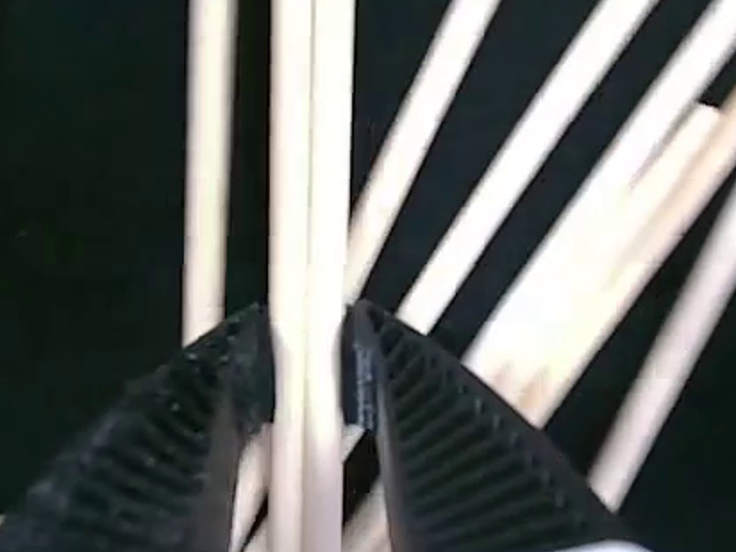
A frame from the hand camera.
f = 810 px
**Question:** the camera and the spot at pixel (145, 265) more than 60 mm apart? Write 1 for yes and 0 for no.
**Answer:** 1

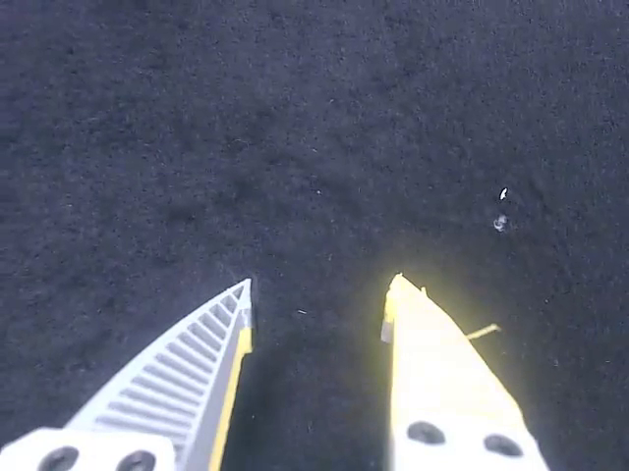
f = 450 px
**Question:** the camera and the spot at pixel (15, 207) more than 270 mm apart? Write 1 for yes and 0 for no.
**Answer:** 0

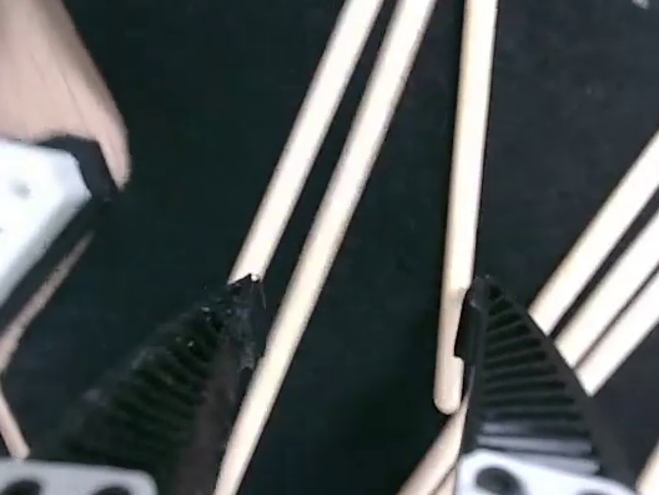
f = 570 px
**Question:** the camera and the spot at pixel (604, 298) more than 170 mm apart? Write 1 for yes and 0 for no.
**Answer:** 0

